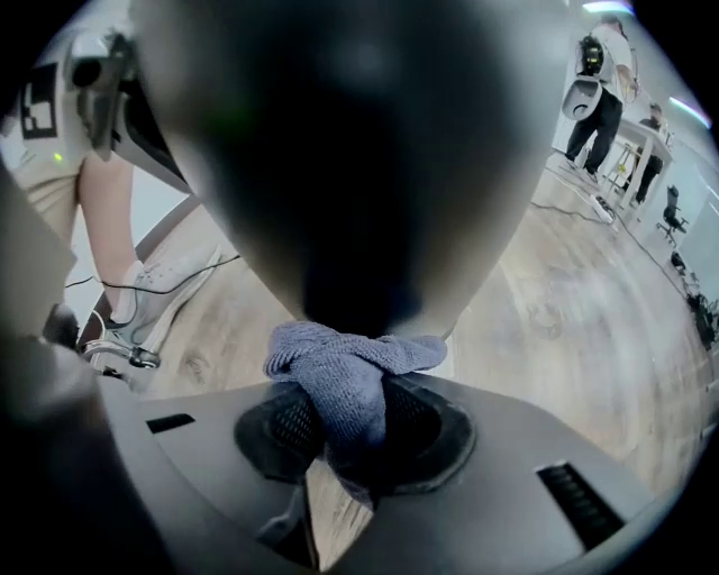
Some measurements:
I'm trying to figure out if the spot at (214, 365) or the spot at (460, 363) is closer to the camera. Which?

the spot at (460, 363)

I'm trying to figure out if the spot at (212, 335) or the grey-blue cloth seen at (343, 376) is closer to the camera. Which?

the grey-blue cloth seen at (343, 376)

I'm trying to figure out if the spot at (221, 317) or the spot at (220, 283) is closer to the camera. Which?

the spot at (221, 317)

I'm trying to figure out if the spot at (201, 303) or the spot at (223, 359) is closer to the camera. Which?

the spot at (223, 359)

Estimate the true distance between the grey-blue cloth seen at (343, 376) and the spot at (220, 283). Round it.

14 inches

Estimate, in the real 3D scene, the distance from the spot at (214, 365) to the spot at (460, 363). Round it.

13 inches

